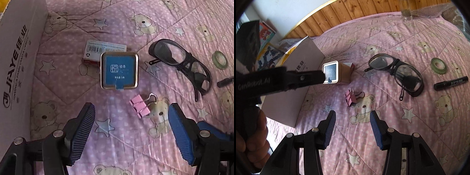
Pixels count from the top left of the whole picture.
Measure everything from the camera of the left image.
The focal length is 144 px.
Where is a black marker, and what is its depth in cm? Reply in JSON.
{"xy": [231, 79], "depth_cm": 27.8}
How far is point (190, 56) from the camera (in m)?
0.252
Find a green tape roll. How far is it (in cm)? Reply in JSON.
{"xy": [220, 59], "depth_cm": 30.3}
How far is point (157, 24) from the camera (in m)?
0.301
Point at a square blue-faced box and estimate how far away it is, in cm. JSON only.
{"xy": [119, 71], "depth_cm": 17.7}
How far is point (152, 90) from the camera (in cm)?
23.2
